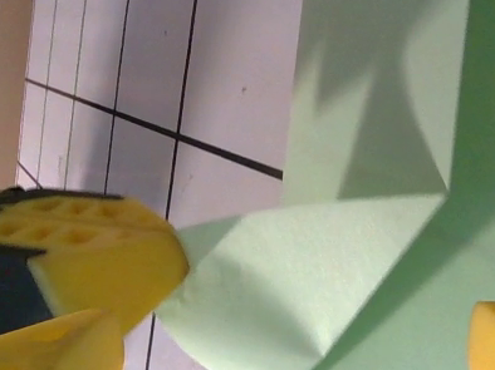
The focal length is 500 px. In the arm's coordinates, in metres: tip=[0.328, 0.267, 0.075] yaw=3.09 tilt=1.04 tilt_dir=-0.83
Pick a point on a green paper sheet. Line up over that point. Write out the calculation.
Green paper sheet: pixel (327, 304)
Where the gripper would land: (474, 302)
Gap right in the picture ≈ -0.028 m
Gap up in the picture ≈ 0.001 m
Picture right, in the arm's axes = (cos(yaw), sin(yaw)) = (cos(3.09), sin(3.09)) = (-0.999, 0.052)
Picture up, in the arm's axes = (-sin(yaw), cos(yaw)) = (-0.052, -0.999)
Move = gap right * picture right + gap up * picture up = -0.028 * (-0.999, 0.052) + 0.001 * (-0.052, -0.999) = (0.028, -0.002) m
Target = tip + move = (0.328, 0.267) + (0.028, -0.002) = (0.356, 0.265) m
Length of the move = sqrt(0.028^2 + (-0.002)^2) = 0.028 m
Lined up before the move (within 0.02 m)? 0.028 >= 0.02, so no
